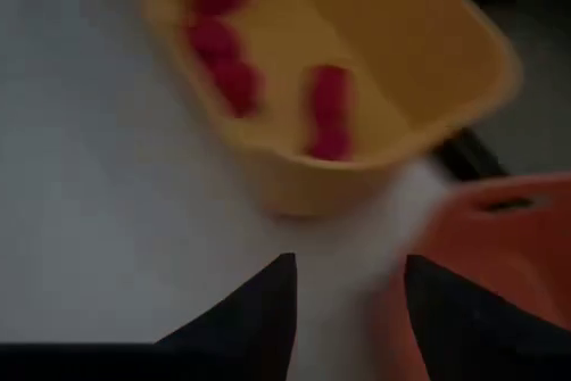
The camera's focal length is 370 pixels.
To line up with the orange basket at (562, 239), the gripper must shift right.
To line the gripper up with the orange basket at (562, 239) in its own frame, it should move 0.112m to the right and 0.025m down.
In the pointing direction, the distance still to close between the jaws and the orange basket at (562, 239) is 0.073m.
